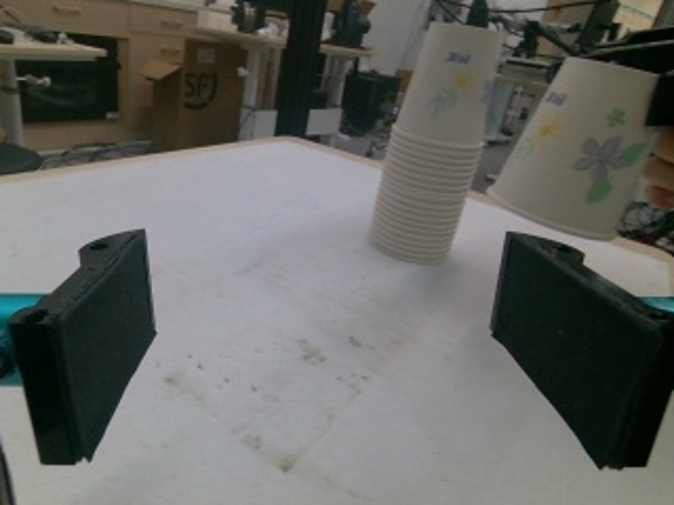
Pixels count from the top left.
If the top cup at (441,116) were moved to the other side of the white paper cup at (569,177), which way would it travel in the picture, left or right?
right
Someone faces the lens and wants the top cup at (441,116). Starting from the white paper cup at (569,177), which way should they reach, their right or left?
right
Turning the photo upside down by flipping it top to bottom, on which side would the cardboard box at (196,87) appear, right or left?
left
